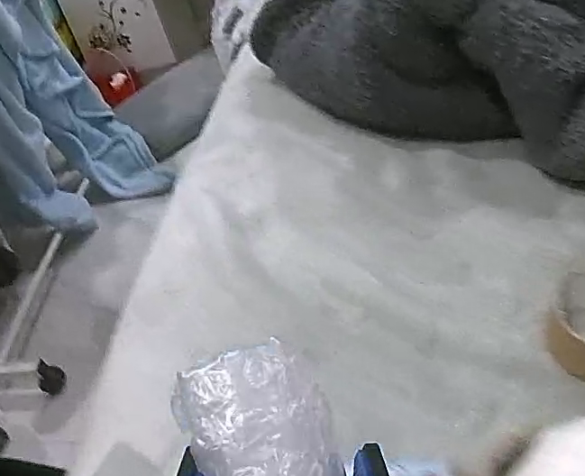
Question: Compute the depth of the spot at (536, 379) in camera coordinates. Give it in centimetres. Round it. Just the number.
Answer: 22

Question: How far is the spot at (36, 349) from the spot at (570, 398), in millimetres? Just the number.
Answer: 994

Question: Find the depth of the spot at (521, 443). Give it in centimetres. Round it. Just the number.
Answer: 18

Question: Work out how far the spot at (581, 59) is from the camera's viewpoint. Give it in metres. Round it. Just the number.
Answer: 0.29

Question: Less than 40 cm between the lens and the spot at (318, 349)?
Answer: yes

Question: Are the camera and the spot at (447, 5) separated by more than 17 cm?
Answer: yes

